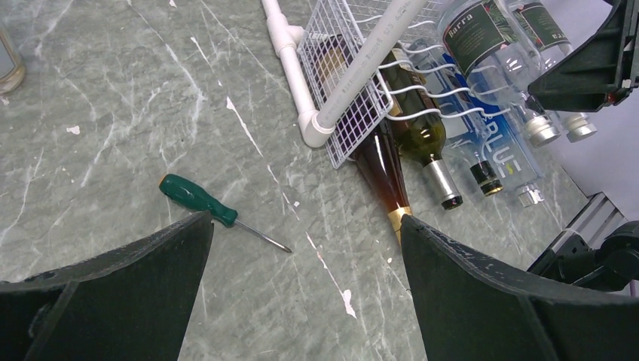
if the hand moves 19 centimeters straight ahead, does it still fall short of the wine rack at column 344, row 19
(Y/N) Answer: Y
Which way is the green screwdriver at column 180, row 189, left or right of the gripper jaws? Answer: left
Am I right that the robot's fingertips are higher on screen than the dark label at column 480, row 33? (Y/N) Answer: N
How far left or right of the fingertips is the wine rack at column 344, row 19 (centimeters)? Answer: 3.4 centimeters right
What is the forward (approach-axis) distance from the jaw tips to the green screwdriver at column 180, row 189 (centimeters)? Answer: roughly 12.6 centimeters
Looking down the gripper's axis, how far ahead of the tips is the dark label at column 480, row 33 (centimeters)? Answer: roughly 34.7 centimeters
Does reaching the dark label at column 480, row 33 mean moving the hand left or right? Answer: right
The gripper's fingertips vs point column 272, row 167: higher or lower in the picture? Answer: lower
